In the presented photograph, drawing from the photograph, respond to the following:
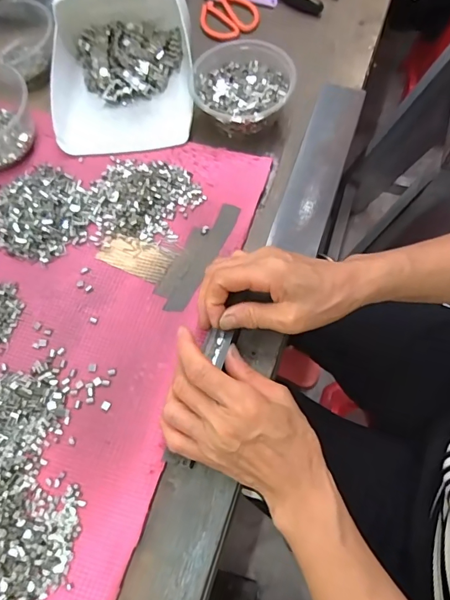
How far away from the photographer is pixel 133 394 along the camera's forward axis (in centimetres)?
36.8

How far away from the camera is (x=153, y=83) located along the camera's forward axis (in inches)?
19.48

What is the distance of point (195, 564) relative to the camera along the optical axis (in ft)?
1.065

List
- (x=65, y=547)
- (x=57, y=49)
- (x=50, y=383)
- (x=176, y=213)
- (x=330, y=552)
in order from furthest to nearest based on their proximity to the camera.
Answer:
(x=57, y=49)
(x=176, y=213)
(x=50, y=383)
(x=65, y=547)
(x=330, y=552)

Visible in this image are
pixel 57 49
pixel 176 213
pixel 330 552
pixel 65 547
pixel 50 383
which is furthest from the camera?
pixel 57 49

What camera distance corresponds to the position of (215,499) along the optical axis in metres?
0.344

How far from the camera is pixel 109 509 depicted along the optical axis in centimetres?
33.5

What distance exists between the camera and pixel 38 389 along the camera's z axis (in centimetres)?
37.1

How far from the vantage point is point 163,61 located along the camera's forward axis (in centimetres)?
50.9

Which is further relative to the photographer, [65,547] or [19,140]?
[19,140]

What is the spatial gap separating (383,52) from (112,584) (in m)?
1.691

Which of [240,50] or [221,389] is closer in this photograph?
[221,389]

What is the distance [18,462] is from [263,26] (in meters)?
0.552

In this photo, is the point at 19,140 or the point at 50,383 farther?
the point at 19,140

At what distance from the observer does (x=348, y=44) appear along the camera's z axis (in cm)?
51.8

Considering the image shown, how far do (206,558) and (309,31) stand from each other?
570 millimetres

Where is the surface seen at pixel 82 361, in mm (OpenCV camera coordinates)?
(-126, 54, 380)

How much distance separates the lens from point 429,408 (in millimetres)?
519

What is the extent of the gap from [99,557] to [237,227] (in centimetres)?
30.2

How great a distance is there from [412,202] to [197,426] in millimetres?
480

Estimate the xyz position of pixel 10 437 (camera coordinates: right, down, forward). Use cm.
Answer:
(-17.8, 11.4, 35.5)

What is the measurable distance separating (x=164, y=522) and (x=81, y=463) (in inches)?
3.22

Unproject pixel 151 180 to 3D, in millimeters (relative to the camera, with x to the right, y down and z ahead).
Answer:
(-74, -120, 435)
